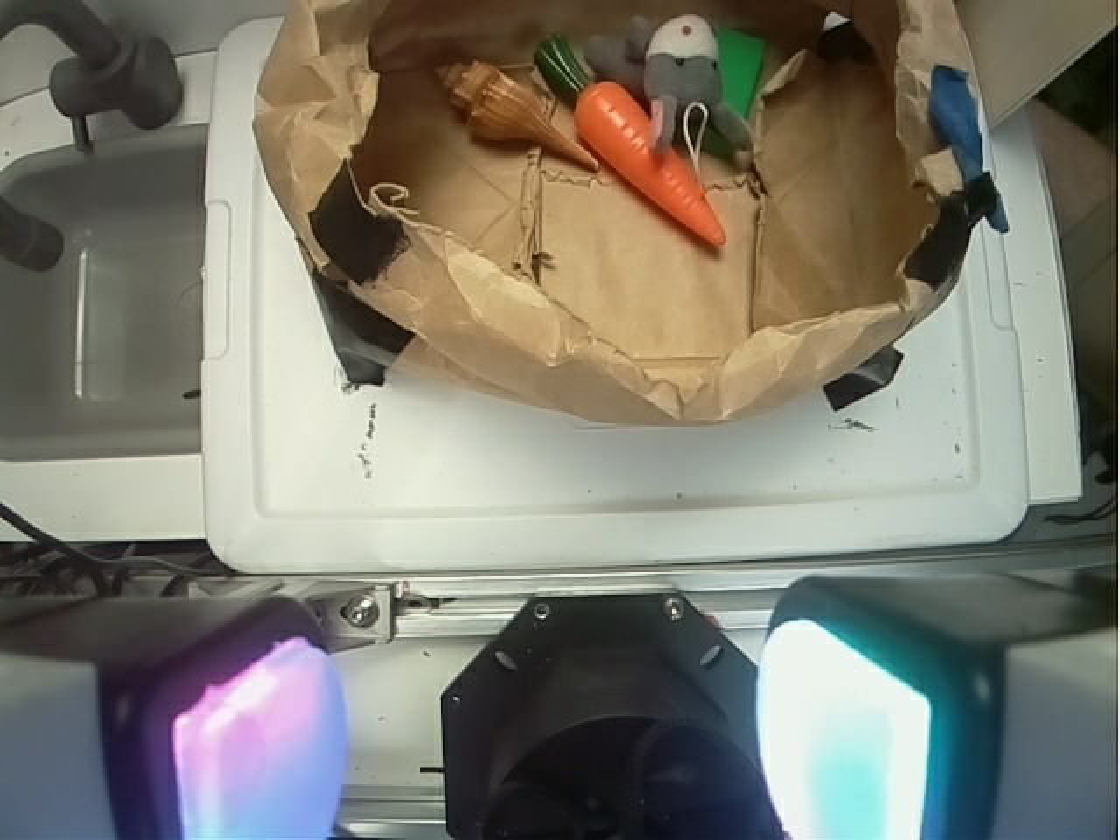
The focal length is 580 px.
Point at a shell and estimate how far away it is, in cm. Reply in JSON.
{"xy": [508, 105], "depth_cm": 26.1}
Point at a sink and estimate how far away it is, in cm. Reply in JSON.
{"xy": [97, 333], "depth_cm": 37.0}
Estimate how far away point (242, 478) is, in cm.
29.3
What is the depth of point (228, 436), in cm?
29.5
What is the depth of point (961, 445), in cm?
27.9
